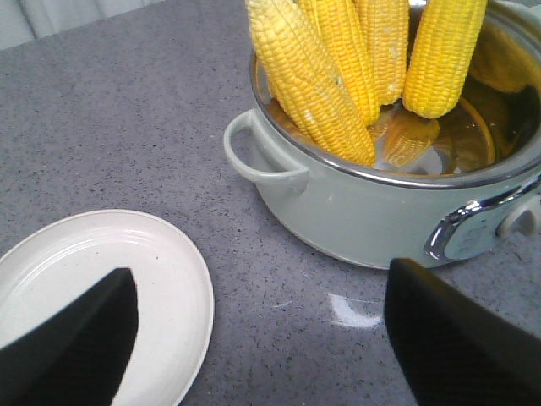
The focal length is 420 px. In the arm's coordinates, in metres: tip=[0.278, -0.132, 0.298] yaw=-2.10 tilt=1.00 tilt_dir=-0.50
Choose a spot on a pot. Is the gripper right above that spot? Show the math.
Pot: at (365, 216)
Going straight down, the gripper lands: below the image
Error right in the image: about 0.070 m
Error up in the image: about 0.105 m
Image right, in the arm's axes = (cos(yaw), sin(yaw)) = (cos(-2.10), sin(-2.10)) = (-0.505, -0.863)
Image up, in the arm's axes = (-sin(yaw), cos(yaw)) = (0.863, -0.505)
Move = error right * image right + error up * image up = 0.070 * (-0.505, -0.863) + 0.105 * (0.863, -0.505) = (0.055, -0.113) m
New position = tip + move = (0.278, -0.132) + (0.055, -0.113) = (0.333, -0.245) m
Distance to move = sqrt(0.055^2 + (-0.113)^2) = 0.126 m
Lined up (within 0.02 m)? 0.126 >= 0.02, so no
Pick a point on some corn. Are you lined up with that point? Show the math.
Corn: at (450, 25)
Going straight down, the gripper lands: below the image
Error right in the image: about 0.151 m
Error up in the image: about 0.257 m
Image right, in the arm's axes = (cos(yaw), sin(yaw)) = (cos(-2.10), sin(-2.10)) = (-0.505, -0.863)
Image up, in the arm's axes = (-sin(yaw), cos(yaw)) = (0.863, -0.505)
Move = error right * image right + error up * image up = 0.151 * (-0.505, -0.863) + 0.257 * (0.863, -0.505) = (0.146, -0.260) m
New position = tip + move = (0.278, -0.132) + (0.146, -0.260) = (0.424, -0.392) m
Distance to move = sqrt(0.146^2 + (-0.260)^2) = 0.298 m
Lined up (within 0.02 m)? 0.298 >= 0.02, so no
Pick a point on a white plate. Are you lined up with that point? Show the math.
White plate: at (49, 268)
Going straight down, the gripper lands: below the image
Error right in the image: about -0.186 m
Error up in the image: about 0.108 m
Image right, in the arm's axes = (cos(yaw), sin(yaw)) = (cos(-2.10), sin(-2.10)) = (-0.505, -0.863)
Image up, in the arm's axes = (-sin(yaw), cos(yaw)) = (0.863, -0.505)
Move = error right * image right + error up * image up = -0.186 * (-0.505, -0.863) + 0.108 * (0.863, -0.505) = (0.187, 0.106) m
New position = tip + move = (0.278, -0.132) + (0.187, 0.106) = (0.465, -0.026) m
Distance to move = sqrt(0.187^2 + 0.106^2) = 0.215 m
Lined up (within 0.02 m)? 0.215 >= 0.02, so no
